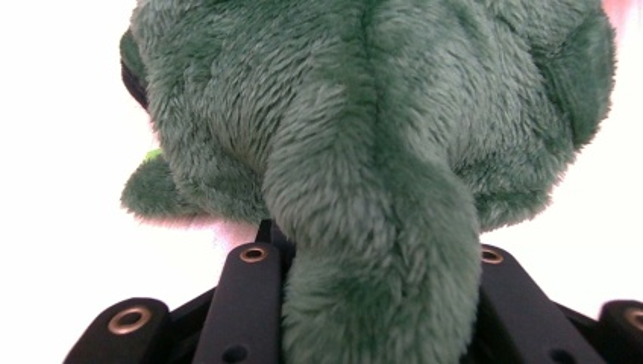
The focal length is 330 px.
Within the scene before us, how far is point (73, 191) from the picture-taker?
4.81 inches

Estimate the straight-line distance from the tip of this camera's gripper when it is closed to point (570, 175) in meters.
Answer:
0.093

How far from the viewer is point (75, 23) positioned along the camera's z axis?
0.154 meters

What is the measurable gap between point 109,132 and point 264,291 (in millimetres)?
108

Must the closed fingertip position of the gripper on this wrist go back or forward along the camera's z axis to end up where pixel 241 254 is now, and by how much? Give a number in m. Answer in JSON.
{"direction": "back", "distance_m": 0.033}

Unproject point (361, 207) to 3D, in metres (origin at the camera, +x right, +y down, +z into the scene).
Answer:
(0.008, 0.005, 0.064)

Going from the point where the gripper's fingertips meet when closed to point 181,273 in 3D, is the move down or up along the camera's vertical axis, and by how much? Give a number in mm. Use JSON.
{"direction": "down", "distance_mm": 21}

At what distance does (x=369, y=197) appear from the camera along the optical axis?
65 millimetres

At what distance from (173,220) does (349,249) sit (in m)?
0.067

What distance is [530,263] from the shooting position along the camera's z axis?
0.106 meters

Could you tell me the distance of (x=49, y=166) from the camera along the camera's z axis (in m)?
0.126

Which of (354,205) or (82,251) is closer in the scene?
(354,205)

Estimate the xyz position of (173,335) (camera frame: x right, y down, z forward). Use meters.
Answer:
(-0.030, 0.032, 0.068)

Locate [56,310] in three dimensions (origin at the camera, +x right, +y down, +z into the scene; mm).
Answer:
(-86, 42, 106)

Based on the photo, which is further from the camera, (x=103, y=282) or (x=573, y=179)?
(x=573, y=179)

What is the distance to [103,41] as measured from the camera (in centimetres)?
15.1

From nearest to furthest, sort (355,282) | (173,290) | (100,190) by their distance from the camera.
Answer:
1. (355,282)
2. (173,290)
3. (100,190)

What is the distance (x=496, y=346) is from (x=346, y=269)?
0.098ft

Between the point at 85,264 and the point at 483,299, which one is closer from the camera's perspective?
the point at 483,299

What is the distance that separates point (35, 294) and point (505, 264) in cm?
14.2

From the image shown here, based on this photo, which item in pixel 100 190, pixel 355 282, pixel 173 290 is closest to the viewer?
pixel 355 282

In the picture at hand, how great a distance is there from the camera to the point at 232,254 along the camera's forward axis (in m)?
0.079

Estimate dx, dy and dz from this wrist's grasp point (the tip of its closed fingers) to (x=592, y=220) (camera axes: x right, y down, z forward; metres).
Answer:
(0.094, 0.008, 0.012)

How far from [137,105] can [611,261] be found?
0.633ft

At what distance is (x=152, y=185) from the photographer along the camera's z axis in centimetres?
10.7

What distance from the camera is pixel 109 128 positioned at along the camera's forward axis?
13.4 cm
